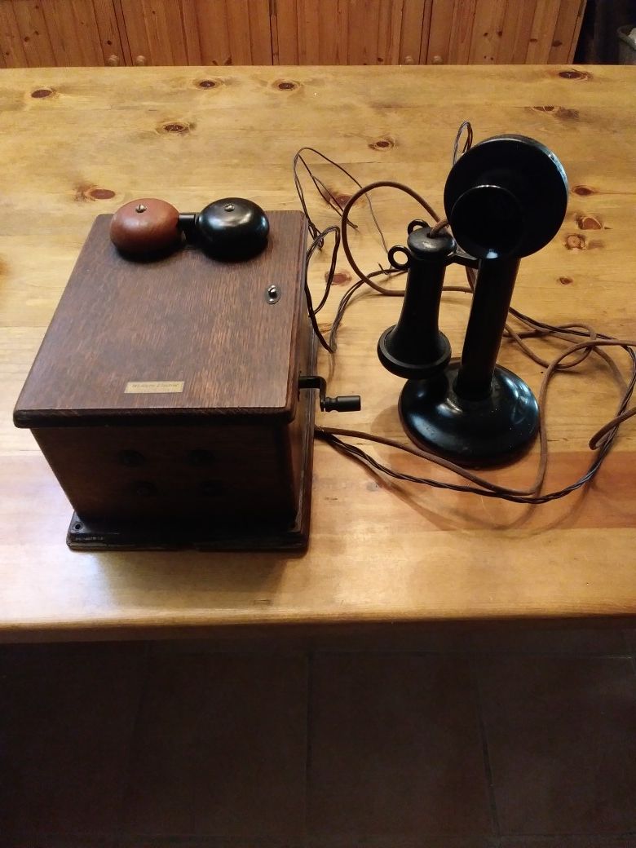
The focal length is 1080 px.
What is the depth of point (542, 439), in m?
0.976
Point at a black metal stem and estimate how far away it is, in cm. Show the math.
Position in the image: (485, 326)
Edge pixels: (468, 399), (502, 258)
Apparent size = √((502 - 468)² + (399 - 258)²) = 145 px
Physical size ≈ 12.3 cm
Distance = focal length × physical size / apparent size = 1080 × 12.3 / 145 = 91.6 cm
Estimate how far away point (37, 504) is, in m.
0.956
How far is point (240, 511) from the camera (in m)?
0.912
